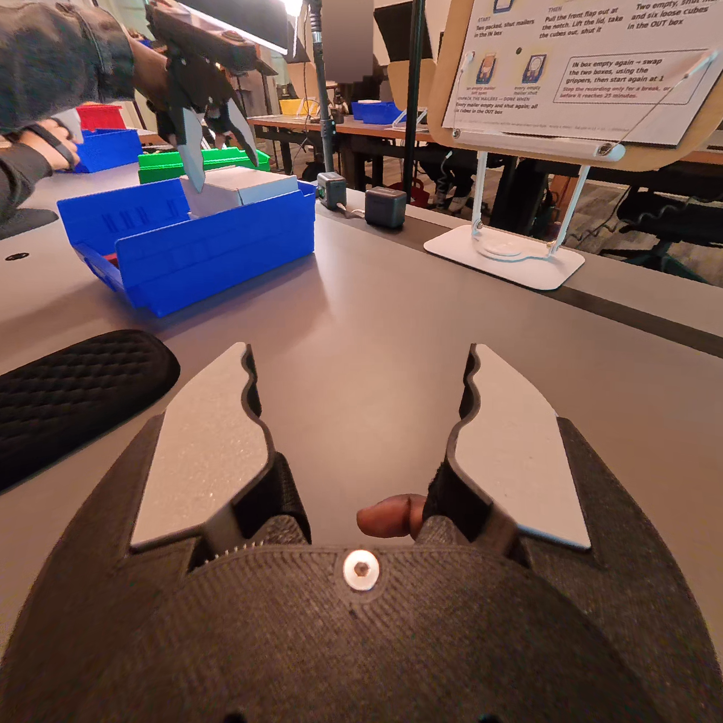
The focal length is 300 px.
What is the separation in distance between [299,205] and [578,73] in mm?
364

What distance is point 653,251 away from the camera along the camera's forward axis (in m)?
1.62

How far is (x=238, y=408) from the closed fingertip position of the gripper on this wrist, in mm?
70

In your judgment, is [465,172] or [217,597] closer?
[217,597]

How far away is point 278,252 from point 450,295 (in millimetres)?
266

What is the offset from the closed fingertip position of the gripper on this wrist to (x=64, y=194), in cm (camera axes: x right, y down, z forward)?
(-86.0, -47.6, 73.4)

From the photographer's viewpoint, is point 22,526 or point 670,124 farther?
point 670,124

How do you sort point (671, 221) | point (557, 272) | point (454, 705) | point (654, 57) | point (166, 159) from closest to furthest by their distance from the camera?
1. point (454, 705)
2. point (654, 57)
3. point (557, 272)
4. point (166, 159)
5. point (671, 221)

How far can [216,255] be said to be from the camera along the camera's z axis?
39.1 centimetres

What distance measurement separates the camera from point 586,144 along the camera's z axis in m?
0.34

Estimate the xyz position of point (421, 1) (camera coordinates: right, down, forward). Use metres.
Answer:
(0.229, -1.381, 1.163)

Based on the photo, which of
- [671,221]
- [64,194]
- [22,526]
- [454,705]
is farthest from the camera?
[671,221]

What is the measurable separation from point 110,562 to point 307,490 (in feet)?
0.58

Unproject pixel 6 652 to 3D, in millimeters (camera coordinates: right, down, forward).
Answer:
(-52, 42, 44)

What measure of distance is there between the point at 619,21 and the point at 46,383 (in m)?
0.66

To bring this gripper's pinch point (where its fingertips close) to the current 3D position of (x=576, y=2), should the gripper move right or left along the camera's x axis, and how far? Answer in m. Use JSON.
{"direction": "right", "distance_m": 0.232}

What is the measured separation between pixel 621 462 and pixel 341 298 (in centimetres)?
33.5

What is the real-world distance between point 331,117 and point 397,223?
2120 mm

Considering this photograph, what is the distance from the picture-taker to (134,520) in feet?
0.20

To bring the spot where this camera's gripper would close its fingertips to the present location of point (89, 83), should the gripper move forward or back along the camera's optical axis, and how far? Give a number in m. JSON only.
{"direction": "forward", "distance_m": 0.207}

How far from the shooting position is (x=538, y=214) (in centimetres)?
203.9

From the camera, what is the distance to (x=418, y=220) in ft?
2.10

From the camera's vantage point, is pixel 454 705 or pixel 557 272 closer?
pixel 454 705

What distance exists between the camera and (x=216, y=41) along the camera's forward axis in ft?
1.09

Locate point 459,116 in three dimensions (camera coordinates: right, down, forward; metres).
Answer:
(0.141, -0.351, 0.435)

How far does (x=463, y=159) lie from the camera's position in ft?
5.32

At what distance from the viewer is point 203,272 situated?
39.0cm
